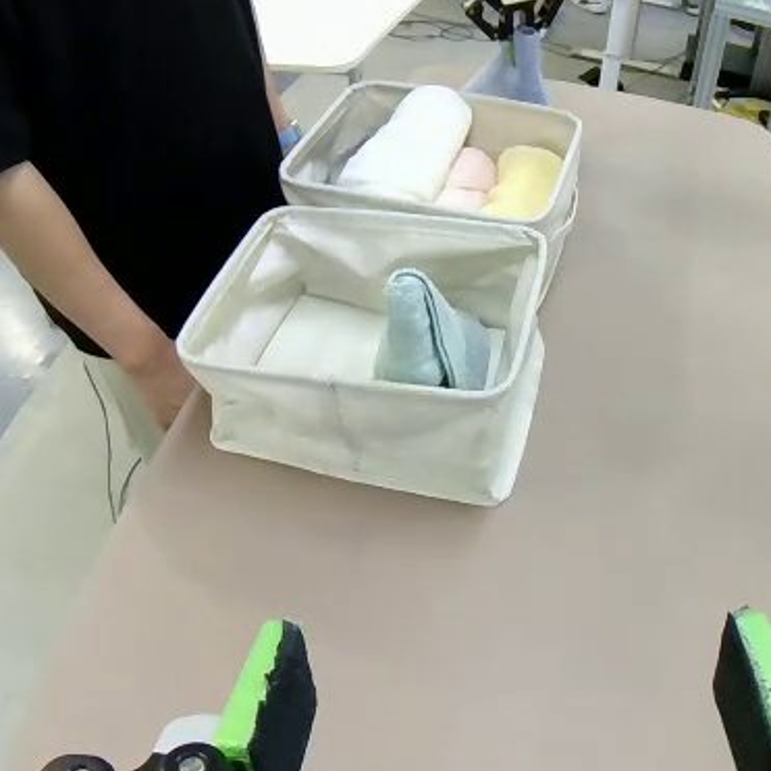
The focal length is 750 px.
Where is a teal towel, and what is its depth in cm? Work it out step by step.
Pixel: (437, 346)
Opposite edges: (429, 384), (441, 294)
Apparent size = sqrt((441 - 429)**2 + (384 - 294)**2) = 91 px
True size ~ 6.8 cm
Distance from the camera = focal length * true size / apparent size = 750 * 6.8 / 91 = 56.0 cm
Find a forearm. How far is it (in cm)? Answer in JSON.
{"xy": [15, 204], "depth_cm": 55.2}
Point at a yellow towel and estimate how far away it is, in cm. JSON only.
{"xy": [528, 169], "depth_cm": 79.5}
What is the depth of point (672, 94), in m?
3.003
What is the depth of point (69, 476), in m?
1.649
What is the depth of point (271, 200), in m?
0.850
